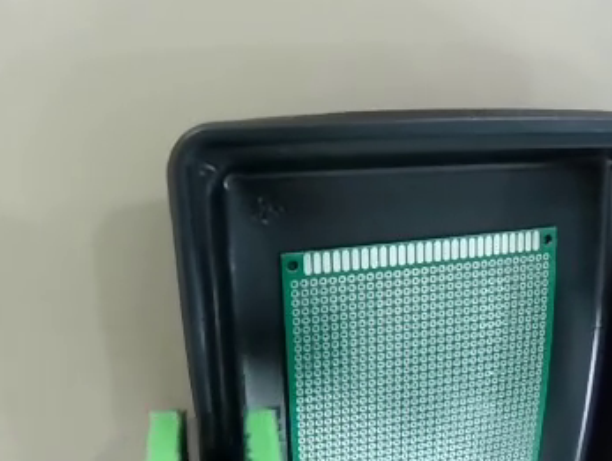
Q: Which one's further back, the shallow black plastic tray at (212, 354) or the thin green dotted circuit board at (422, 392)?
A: the thin green dotted circuit board
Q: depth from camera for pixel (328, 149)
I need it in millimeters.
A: roughly 135 mm
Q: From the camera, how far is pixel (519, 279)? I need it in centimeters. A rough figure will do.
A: roughly 18 cm
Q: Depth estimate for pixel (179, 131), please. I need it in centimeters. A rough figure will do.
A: roughly 15 cm
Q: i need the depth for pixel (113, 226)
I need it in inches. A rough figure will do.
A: roughly 6 in
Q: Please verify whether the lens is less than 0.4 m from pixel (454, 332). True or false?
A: true
